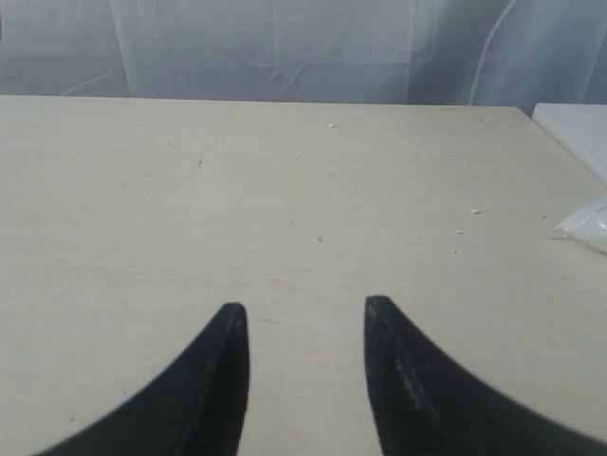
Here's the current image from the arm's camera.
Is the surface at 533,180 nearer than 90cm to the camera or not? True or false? True
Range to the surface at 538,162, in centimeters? ~49.5cm
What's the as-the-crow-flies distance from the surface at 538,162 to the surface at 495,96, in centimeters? ~19.7cm
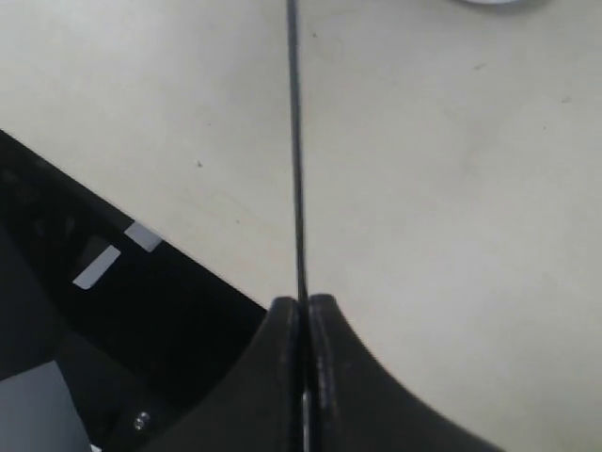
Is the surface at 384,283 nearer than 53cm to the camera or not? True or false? True
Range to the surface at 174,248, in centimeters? ~26.9cm
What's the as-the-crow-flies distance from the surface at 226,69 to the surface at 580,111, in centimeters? ~16.6cm
